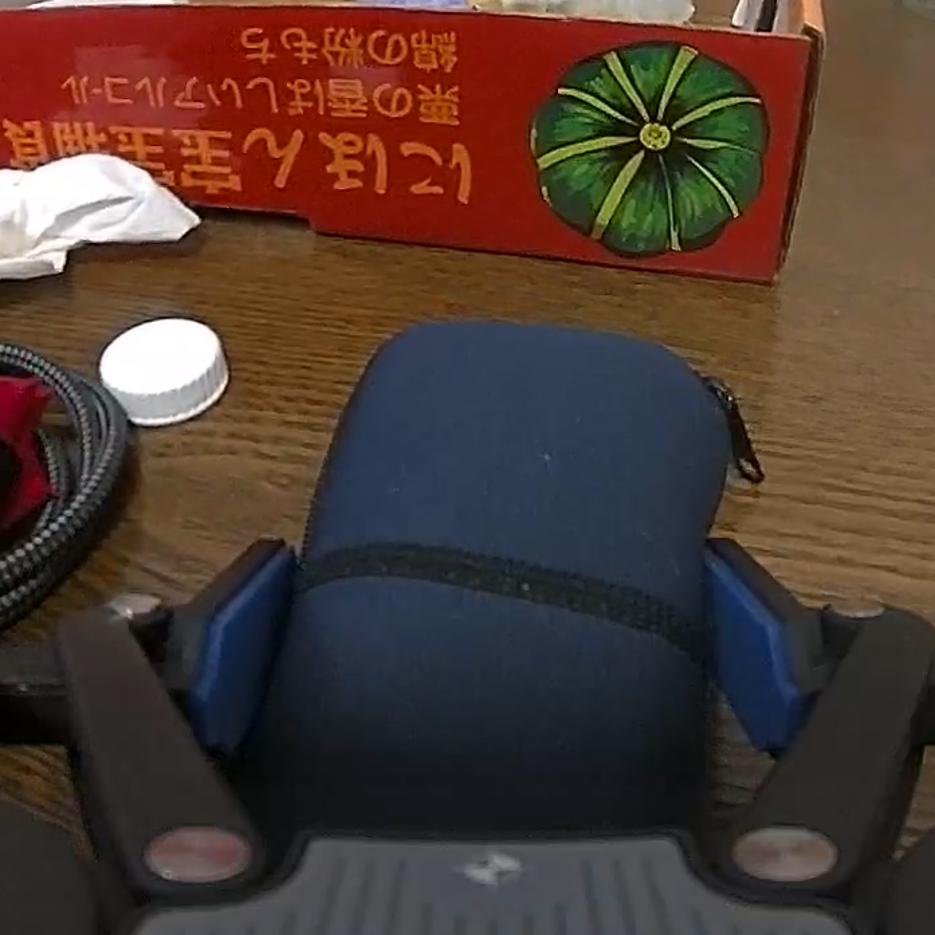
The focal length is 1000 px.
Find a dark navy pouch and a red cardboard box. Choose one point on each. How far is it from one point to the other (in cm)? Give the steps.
Dark navy pouch: pixel (497, 632), depth ≈ 11.7 cm
Red cardboard box: pixel (653, 148), depth ≈ 24.5 cm
Gap in the image plane ≈ 9.0 cm
Depth gap = 24.5 - 11.7 = 12.8 cm
Total distance = √(gap in the image plane² + depth gap²) = √(9.0² + 12.8²) = 15.6 cm
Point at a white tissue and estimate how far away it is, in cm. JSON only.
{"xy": [20, 226], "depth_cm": 25.9}
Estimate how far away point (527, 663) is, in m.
0.115
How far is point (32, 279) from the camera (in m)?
0.268
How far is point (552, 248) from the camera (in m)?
0.269
